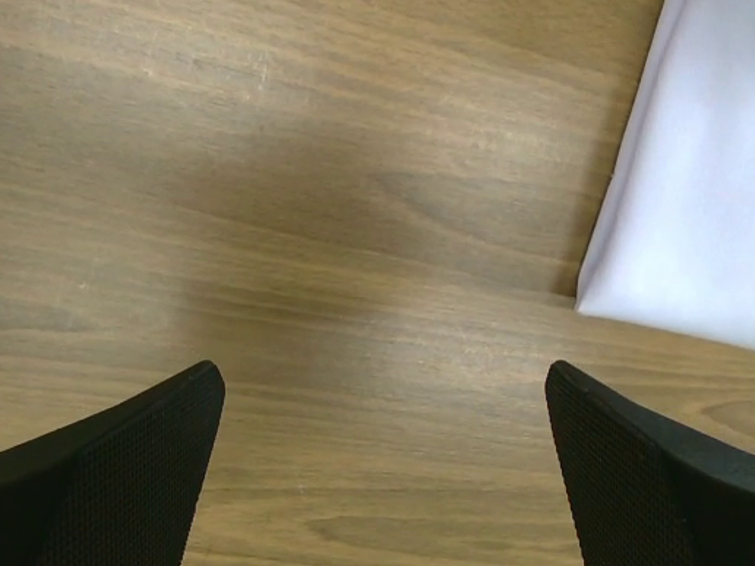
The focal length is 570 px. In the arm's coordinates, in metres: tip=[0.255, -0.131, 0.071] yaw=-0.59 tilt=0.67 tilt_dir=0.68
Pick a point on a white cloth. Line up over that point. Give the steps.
White cloth: pixel (730, 239)
Where the gripper would land: (349, 317)
Gap right in the picture ≈ 0.141 m
Gap up in the picture ≈ 0.027 m
Picture right, in the arm's axes = (cos(yaw), sin(yaw)) = (cos(-0.59), sin(-0.59)) = (0.831, -0.556)
Picture up, in the arm's axes = (-sin(yaw), cos(yaw)) = (0.556, 0.831)
Move = gap right * picture right + gap up * picture up = 0.141 * (0.831, -0.556) + 0.027 * (0.556, 0.831) = (0.132, -0.056) m
Target = tip + move = (0.255, -0.131) + (0.132, -0.056) = (0.387, -0.187) m
Length of the move = sqrt(0.132^2 + (-0.056)^2) = 0.143 m
Lined up to begin with (within 0.02 m)? 0.143 >= 0.02, so no
